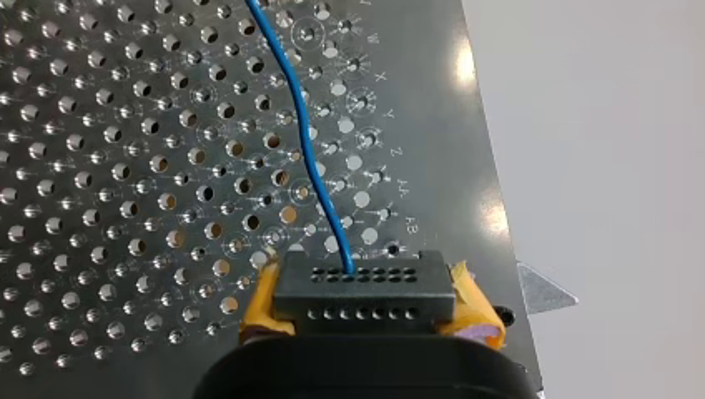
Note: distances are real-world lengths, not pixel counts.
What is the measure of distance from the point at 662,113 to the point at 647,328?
119 mm

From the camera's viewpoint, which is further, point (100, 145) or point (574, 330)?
point (574, 330)

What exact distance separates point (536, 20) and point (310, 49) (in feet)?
0.396

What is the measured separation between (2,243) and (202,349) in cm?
11.8

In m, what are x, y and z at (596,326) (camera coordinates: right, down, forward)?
(0.135, 0.064, 0.282)

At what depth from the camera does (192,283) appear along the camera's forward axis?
0.262 meters

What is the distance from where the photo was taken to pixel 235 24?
26.2 cm

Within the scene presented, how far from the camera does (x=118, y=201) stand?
10.31 inches

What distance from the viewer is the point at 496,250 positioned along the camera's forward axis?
0.863ft

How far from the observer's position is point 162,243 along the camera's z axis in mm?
262

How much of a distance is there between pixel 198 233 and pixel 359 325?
0.600ft

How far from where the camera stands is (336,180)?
0.263 m

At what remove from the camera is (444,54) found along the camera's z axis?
26.3cm

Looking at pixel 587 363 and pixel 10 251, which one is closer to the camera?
pixel 10 251

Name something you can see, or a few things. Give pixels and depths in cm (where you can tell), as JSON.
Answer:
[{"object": "perforated metal table", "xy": [100, 167], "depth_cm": 26.2}, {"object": "thin blue cable", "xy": [306, 145]}]

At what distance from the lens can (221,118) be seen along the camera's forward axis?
0.262 m

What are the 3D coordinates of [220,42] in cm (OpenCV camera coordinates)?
(-7.0, -8.9, 26.2)
